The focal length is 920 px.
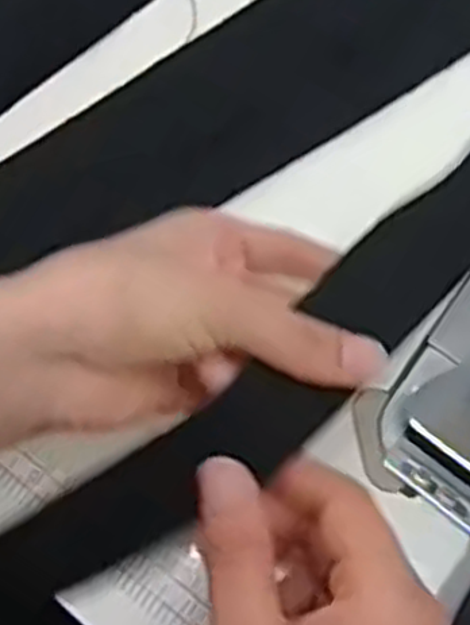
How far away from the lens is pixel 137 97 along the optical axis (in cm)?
43.3

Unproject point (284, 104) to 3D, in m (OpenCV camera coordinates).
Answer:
(0.023, -0.099, 0.433)

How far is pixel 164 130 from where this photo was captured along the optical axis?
1.394 feet

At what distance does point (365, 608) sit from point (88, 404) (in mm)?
103

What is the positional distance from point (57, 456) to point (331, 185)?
0.178 m

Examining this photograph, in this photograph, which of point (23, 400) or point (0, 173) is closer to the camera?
point (23, 400)

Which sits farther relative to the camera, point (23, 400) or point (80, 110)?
point (80, 110)

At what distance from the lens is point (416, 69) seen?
443 mm

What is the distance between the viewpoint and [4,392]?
282 millimetres

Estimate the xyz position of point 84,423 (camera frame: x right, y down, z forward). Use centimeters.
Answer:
(-5.0, 3.6, 30.5)

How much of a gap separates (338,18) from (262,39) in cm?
4.0

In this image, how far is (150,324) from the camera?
0.927ft

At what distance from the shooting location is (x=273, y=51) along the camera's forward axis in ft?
1.459

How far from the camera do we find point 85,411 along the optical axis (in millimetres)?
300

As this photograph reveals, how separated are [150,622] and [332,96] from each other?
24.8 centimetres

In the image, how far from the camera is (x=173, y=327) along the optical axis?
28.7 centimetres

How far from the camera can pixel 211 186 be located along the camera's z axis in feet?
1.365

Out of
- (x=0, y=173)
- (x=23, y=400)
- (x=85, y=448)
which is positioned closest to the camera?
(x=23, y=400)

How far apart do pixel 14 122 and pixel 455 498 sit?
25.6cm

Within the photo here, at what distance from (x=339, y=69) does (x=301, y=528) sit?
0.226m

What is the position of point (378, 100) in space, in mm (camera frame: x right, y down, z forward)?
(68, -102, 438)

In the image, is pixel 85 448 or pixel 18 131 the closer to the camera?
pixel 85 448

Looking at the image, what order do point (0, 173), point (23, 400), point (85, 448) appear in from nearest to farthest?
point (23, 400)
point (85, 448)
point (0, 173)
